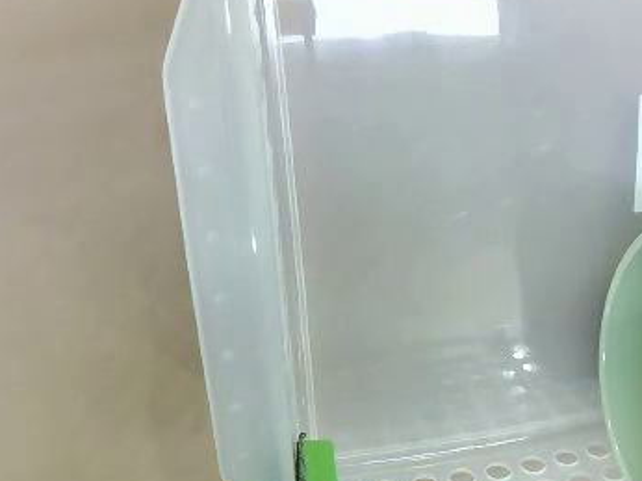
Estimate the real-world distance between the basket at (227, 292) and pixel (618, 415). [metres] 0.153
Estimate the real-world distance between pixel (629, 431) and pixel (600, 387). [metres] 0.018
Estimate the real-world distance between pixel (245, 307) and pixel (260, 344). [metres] 0.007
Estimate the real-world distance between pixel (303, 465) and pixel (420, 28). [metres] 0.123
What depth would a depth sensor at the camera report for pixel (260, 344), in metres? 0.106
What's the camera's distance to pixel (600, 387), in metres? 0.201
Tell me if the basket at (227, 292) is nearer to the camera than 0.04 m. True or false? False.
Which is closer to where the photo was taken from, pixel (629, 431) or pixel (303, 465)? pixel (303, 465)
